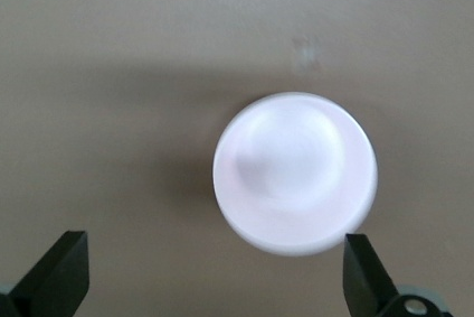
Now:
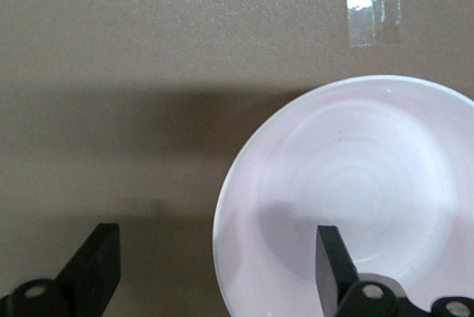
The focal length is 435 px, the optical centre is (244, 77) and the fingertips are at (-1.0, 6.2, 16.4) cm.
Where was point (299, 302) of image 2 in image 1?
[257, 206]
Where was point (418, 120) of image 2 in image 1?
[327, 118]
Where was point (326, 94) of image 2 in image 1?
[276, 98]
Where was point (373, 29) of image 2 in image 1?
[306, 65]
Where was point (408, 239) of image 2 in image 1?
[318, 178]
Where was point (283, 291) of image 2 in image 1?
[249, 201]
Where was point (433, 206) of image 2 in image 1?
[332, 162]
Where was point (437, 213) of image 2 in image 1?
[334, 166]
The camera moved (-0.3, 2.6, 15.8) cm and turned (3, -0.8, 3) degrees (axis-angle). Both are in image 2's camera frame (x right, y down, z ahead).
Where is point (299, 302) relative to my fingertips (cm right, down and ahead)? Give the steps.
In image 1: (257, 206)
Lens distortion: small
Without the rotation = (257, 206) rotated by (-3, 0.8, -3) degrees = (271, 230)
Parallax in y = 230 - 302 = -72 px
Pixels from centre = 230 - 77 = 153 px
Depth = (focal length * move down - pixels from centre * move ahead) / parallax = (435 * 2.6 - 153 * 15.8) / (-72) = (1131 - 2417.4) / (-72) = -1286.4 / (-72) = 17.9 cm
Right of the camera = (x - centre x) * depth / focal length = (299 - 244) * 17.9 / 435 = 2.3 cm
Down from the camera = (y - centre y) * depth / focal length = (302 - 77) * 17.9 / 435 = 9.3 cm
Offset = (right, down, depth) - fingertips = (2.3, 9.3, 17.9) - (-1.0, 6.2, 16.4) = (3.3, 3.1, 1.5) cm
Between the fingers? no
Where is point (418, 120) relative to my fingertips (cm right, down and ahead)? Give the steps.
In image 1: (327, 118)
Lens distortion: small
Without the rotation = (327, 118) rotated by (-3, 0.8, -3) degrees = (336, 137)
Parallax in x = 336 - 418 = -82 px
Pixels from centre = 336 - 244 = 92 px
Depth = (focal length * move right - pixels from centre * move ahead) / parallax = (435 * (-0.3) - 92 * 15.8) / (-82) = (-130.5 - 1453.6) / (-82) = -1584.1 / (-82) = 19.3 cm
Right of the camera = (x - centre x) * depth / focal length = (418 - 244) * 19.3 / 435 = 7.7 cm
Down from the camera = (y - centre y) * depth / focal length = (120 - 77) * 19.3 / 435 = 1.9 cm
Offset = (right, down, depth) - fingertips = (7.7, 1.9, 19.3) - (-1.0, 6.2, 16.4) = (8.7, -4.3, 2.9) cm
Between the fingers? no
